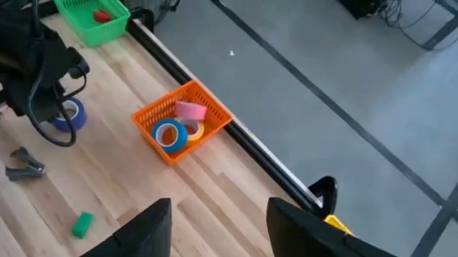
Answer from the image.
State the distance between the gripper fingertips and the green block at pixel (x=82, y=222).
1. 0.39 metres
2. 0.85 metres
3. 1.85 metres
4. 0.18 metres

1. 0.39 metres

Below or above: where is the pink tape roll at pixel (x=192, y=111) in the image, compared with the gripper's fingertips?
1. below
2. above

2. above

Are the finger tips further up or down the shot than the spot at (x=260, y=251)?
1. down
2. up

2. up

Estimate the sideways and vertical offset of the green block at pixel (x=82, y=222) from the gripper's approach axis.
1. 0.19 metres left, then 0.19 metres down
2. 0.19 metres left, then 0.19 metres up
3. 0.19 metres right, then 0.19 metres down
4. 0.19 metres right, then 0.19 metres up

1. 0.19 metres left, then 0.19 metres down

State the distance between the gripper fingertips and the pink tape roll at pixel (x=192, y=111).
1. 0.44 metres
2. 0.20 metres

1. 0.44 metres

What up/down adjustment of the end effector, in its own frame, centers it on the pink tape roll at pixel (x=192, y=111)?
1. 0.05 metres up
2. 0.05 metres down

2. 0.05 metres down

